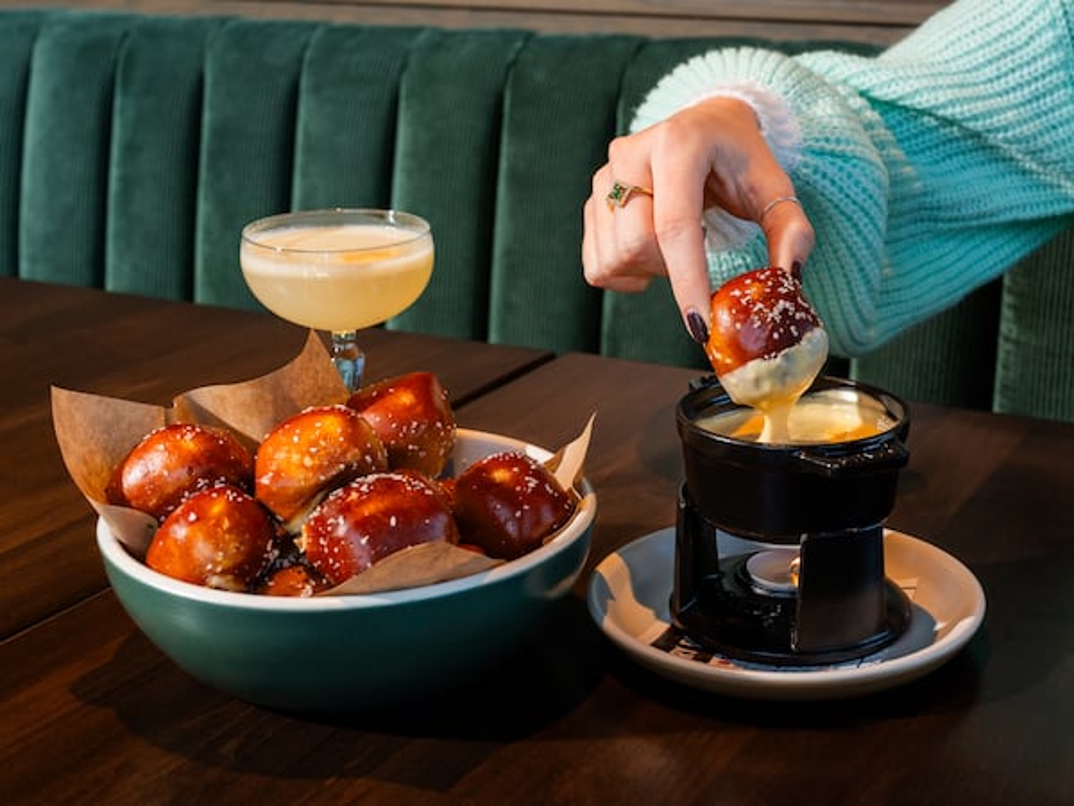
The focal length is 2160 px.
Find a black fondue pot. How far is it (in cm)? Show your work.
Position in the image: (779, 522)
Opposite edges: (783, 665), (818, 378)
Size in pixels = sqrt((818 - 783)**2 + (665 - 378)**2) = 289 px
Actual size ~ 11.4 cm
Depth = focal length * actual size / size in pixels = 2160 * 11.4 / 289 = 85.2 cm
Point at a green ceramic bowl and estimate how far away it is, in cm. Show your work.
Position in the image: (355, 625)
Opposite edges: (151, 640), (570, 590)
Size in pixels = sqrt((570 - 151)**2 + (640 - 590)**2) = 422 px
Actual size ~ 15.6 cm
Depth = focal length * actual size / size in pixels = 2160 * 15.6 / 422 = 79.8 cm
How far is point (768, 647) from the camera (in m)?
0.849
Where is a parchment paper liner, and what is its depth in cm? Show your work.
Position in the image: (251, 423)
Opposite edges: (52, 418), (579, 514)
Size in pixels = sqrt((579 - 52)**2 + (514 - 418)**2) = 536 px
Actual size ~ 22.2 cm
Depth = focal length * actual size / size in pixels = 2160 * 22.2 / 536 = 89.5 cm
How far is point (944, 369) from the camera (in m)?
1.702
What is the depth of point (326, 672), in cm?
79.4
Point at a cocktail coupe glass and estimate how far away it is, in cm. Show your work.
Position in the image: (339, 273)
Opposite edges: (242, 267), (430, 274)
Size in pixels = sqrt((430 - 242)**2 + (274 - 267)**2) = 188 px
Actual size ~ 10.9 cm
Depth = focal length * actual size / size in pixels = 2160 * 10.9 / 188 = 125.2 cm
